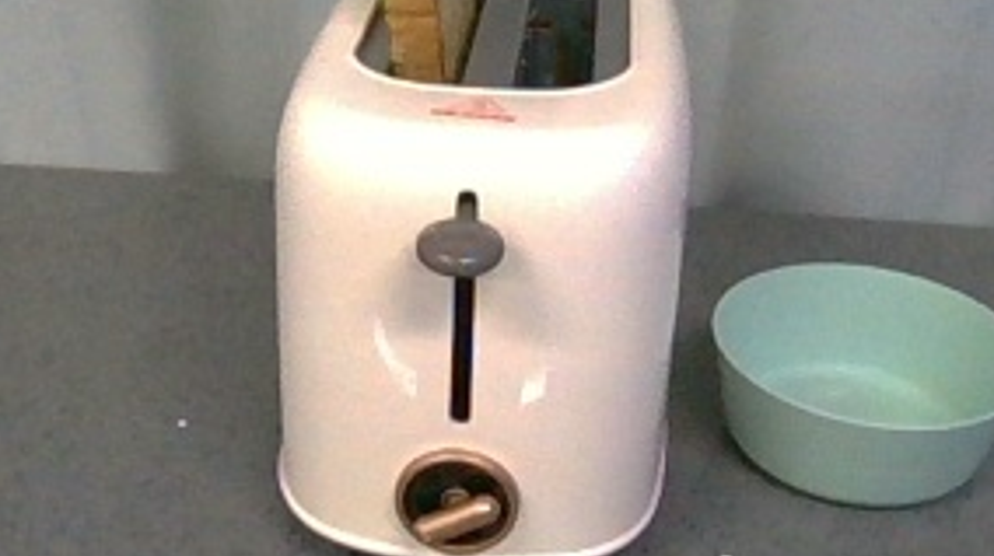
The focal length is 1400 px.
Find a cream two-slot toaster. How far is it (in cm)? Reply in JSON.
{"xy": [481, 236], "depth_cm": 38.1}
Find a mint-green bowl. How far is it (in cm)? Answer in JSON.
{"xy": [876, 379], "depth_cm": 58.5}
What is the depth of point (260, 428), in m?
0.557
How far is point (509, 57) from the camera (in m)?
0.457
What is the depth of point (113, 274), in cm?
66.9
